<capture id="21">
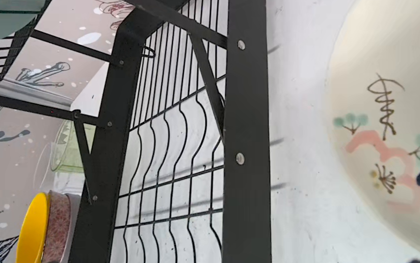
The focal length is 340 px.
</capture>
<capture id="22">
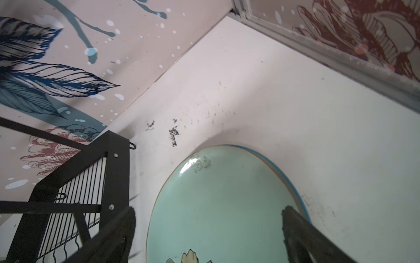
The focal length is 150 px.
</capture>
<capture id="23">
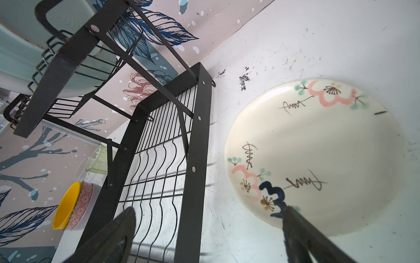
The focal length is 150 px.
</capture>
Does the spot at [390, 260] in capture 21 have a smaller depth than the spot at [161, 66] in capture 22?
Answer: yes
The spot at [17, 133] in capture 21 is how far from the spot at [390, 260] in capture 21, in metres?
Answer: 0.925 metres
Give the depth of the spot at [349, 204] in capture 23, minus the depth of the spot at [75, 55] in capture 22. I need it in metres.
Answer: -0.238 metres
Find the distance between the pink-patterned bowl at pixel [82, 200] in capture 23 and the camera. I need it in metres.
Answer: 0.383 metres
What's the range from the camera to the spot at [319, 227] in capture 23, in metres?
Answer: 0.147 metres
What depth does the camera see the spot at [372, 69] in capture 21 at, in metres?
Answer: 0.228 metres
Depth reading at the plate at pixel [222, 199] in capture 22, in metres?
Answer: 0.203 metres
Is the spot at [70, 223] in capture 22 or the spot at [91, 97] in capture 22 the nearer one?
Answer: the spot at [70, 223] in capture 22
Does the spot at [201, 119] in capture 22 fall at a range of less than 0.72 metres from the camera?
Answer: yes
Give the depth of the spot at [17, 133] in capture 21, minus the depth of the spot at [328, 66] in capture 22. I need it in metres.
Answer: 0.676 metres
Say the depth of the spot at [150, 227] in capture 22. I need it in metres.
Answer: 0.220 metres
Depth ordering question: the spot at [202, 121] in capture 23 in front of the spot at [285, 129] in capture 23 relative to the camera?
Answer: no
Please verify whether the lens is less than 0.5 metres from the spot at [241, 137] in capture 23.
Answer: yes
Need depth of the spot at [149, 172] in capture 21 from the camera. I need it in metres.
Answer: 0.447 metres
